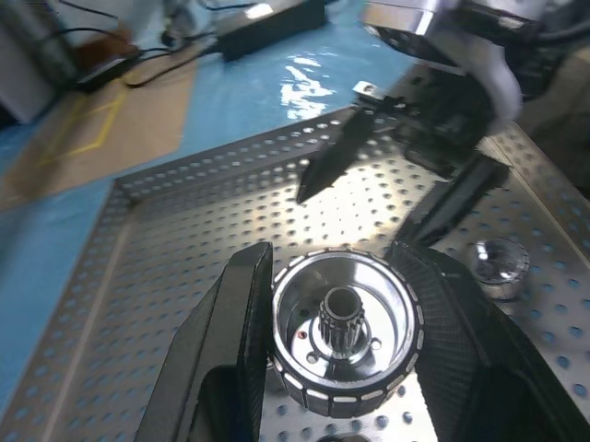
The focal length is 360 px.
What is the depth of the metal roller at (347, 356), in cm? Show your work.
Actual size ≈ 4.0 cm
Edge pixels: (346, 417), (349, 249)
Size in the image = sqrt((349 - 346)^2 + (417 - 249)^2) = 168 px
Depth = focal length * actual size / size in the image = 360 * 4.0 / 168 = 8.6 cm
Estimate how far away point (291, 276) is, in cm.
9.3
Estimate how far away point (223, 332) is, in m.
0.066
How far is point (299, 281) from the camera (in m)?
0.094
